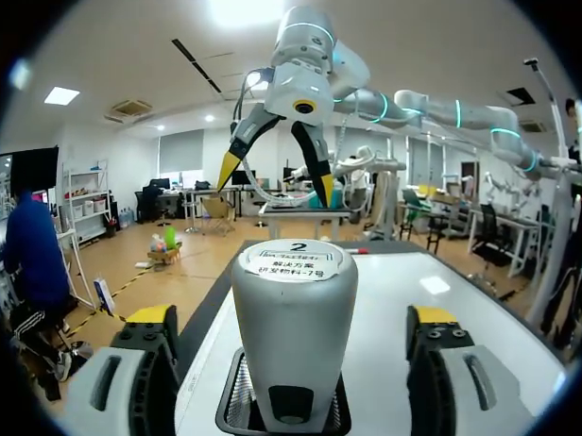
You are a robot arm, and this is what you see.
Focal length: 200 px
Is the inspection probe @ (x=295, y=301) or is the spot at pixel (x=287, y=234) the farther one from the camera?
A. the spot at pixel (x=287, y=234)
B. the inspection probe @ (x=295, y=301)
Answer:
A
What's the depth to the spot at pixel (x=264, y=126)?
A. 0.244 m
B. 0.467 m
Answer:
A
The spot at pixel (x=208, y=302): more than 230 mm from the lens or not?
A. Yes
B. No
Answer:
A
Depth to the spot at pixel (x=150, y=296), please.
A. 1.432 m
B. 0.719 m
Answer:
A
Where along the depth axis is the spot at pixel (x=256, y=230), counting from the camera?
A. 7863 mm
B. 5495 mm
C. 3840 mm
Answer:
C
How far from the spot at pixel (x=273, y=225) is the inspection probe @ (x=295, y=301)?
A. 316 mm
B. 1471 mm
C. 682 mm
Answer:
B
